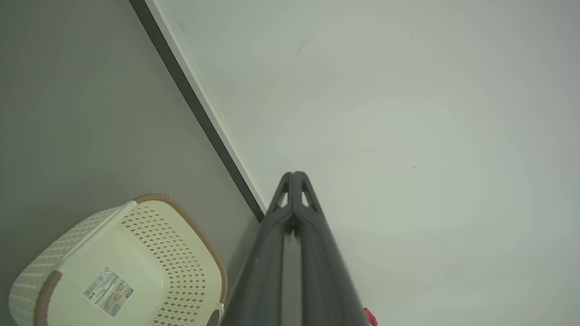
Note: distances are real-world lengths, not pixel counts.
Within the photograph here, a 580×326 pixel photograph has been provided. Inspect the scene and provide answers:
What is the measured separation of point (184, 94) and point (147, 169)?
0.828 feet

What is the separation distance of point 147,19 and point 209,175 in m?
0.434

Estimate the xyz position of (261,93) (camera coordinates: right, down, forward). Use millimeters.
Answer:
(-79, -219, 598)

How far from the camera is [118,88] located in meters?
0.460

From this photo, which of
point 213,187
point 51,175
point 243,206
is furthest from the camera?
point 243,206

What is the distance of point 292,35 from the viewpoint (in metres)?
0.497

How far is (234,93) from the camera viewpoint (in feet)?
1.994

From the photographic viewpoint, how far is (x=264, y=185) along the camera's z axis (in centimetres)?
82.8

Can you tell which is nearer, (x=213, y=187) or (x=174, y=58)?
(x=174, y=58)

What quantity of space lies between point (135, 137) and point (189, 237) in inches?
10.25

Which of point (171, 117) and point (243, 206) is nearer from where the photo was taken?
point (171, 117)

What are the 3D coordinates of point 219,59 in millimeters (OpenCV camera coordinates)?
(-179, -288, 548)

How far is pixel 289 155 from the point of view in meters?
0.732

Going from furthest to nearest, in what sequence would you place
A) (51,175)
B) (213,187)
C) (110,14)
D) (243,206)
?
(243,206), (213,187), (110,14), (51,175)

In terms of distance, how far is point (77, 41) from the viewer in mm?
388

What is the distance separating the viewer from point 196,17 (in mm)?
489

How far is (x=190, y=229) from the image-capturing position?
0.447 metres

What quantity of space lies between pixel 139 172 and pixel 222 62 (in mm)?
334

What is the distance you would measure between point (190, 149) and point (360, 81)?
1.650 feet

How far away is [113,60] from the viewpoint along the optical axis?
45.3 cm

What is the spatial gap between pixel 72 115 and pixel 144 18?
29.0cm

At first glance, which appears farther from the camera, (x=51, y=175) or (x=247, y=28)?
(x=247, y=28)

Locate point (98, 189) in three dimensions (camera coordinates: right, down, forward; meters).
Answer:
(-0.367, 0.032, 0.403)
